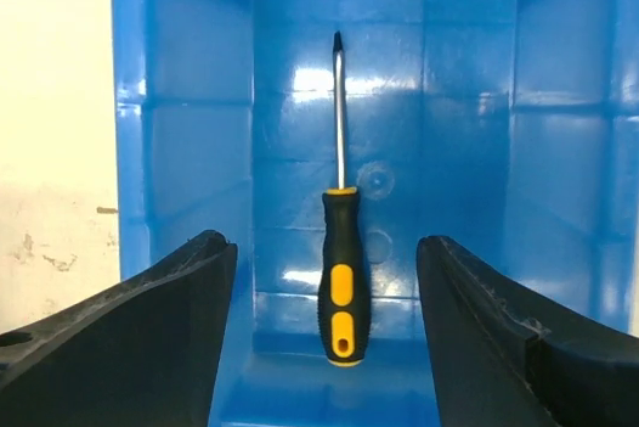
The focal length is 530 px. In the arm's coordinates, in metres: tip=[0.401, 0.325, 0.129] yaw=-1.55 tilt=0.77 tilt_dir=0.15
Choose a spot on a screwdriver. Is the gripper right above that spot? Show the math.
Screwdriver: at (343, 299)
Where the gripper would land: (353, 190)
Error right in the picture ≈ -0.004 m
Error up in the picture ≈ -0.049 m
Picture right, in the arm's axes = (cos(yaw), sin(yaw)) = (cos(-1.55), sin(-1.55)) = (0.021, -1.000)
Picture up, in the arm's axes = (-sin(yaw), cos(yaw)) = (1.000, 0.021)
Move = error right * picture right + error up * picture up = -0.004 * (0.021, -1.000) + (-0.049) * (1.000, 0.021) = (-0.049, 0.003) m
Goal = tip + move = (0.401, 0.325) + (-0.049, 0.003) = (0.352, 0.328) m
Distance to move = sqrt((-0.049)^2 + 0.003^2) = 0.049 m
Lined up (within 0.02 m)? 0.049 >= 0.02, so no
